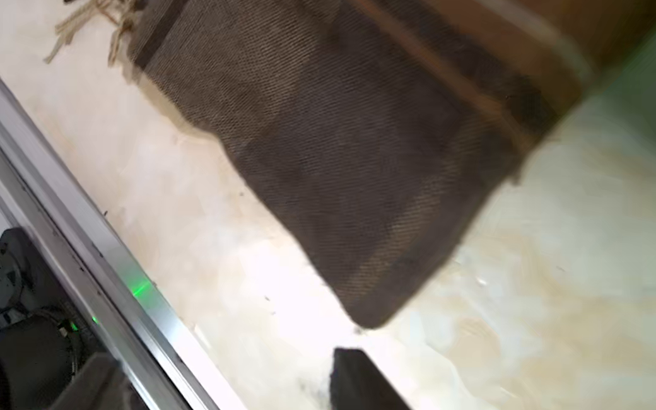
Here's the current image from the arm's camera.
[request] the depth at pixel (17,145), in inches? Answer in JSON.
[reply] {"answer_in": 12.5}
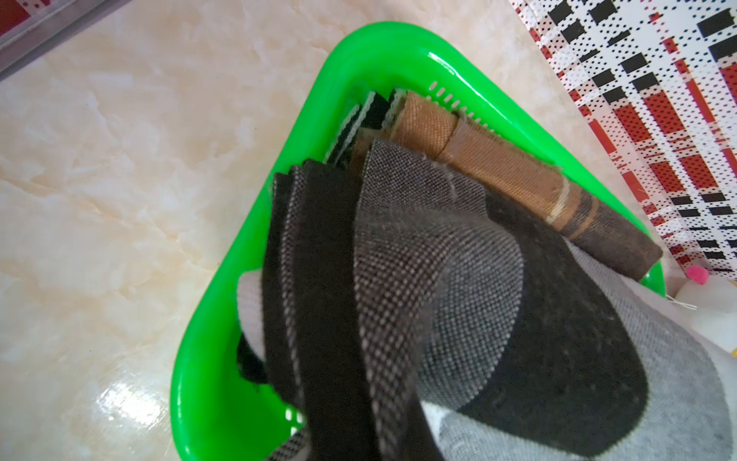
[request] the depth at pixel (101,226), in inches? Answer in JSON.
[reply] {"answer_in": 6.8}
